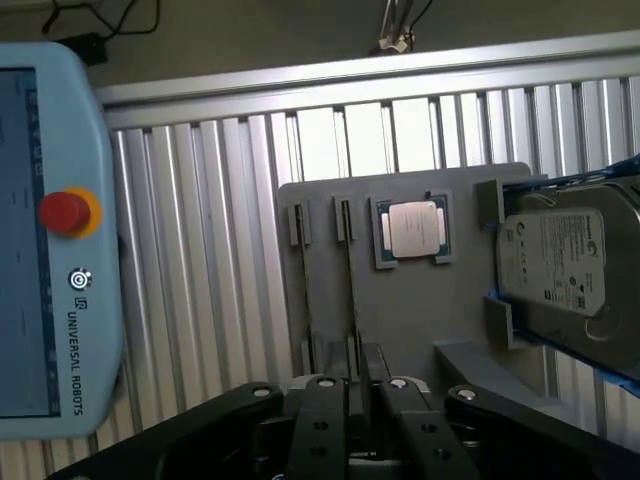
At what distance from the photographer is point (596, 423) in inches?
13.37

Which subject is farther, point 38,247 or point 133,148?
point 133,148

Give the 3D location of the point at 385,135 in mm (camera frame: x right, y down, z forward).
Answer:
(56, -92, 332)

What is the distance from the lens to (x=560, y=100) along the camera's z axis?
330 mm

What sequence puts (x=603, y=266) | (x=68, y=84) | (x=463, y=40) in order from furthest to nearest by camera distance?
(x=463, y=40), (x=68, y=84), (x=603, y=266)

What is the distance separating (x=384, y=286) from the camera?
32.5 centimetres

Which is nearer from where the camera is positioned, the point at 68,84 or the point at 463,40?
the point at 68,84

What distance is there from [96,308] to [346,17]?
1134 millimetres

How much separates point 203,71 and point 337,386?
122.7 cm

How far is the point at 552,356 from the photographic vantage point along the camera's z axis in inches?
13.26

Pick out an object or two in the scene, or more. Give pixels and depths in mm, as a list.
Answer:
- CPU chip (413, 229): 310 mm
- ram (350, 286): 324 mm
- teach pendant (50, 250): 291 mm
- slatted table (201, 250): 335 mm
- red button (65, 212): 271 mm
- gray parts holder (451, 311): 326 mm

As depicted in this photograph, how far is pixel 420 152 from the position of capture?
1.083ft

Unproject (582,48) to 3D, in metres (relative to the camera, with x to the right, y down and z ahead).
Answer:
(0.221, -0.164, 0.326)

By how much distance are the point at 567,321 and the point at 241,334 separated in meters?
0.241

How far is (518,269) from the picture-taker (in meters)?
0.286

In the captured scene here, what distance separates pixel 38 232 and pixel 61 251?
24mm

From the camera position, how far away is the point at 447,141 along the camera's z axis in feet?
1.083

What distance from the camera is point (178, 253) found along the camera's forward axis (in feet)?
1.100
